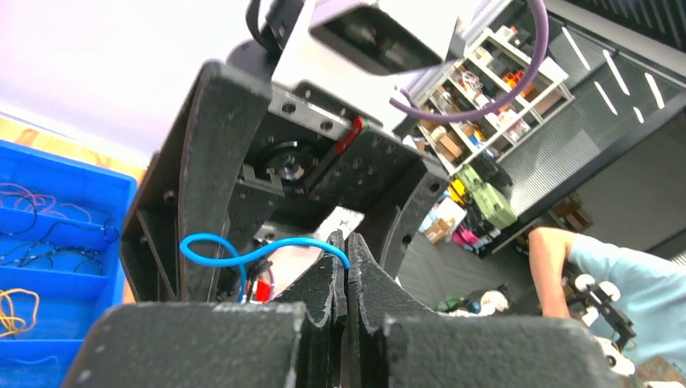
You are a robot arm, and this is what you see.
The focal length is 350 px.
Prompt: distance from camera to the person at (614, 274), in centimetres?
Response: 87.2

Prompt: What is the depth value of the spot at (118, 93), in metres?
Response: 0.663

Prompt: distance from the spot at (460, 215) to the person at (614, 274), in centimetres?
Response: 314.6

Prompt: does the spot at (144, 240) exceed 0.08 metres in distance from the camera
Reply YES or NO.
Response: YES

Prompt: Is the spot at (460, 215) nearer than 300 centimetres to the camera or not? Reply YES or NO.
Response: NO

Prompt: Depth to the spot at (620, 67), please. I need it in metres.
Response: 3.707

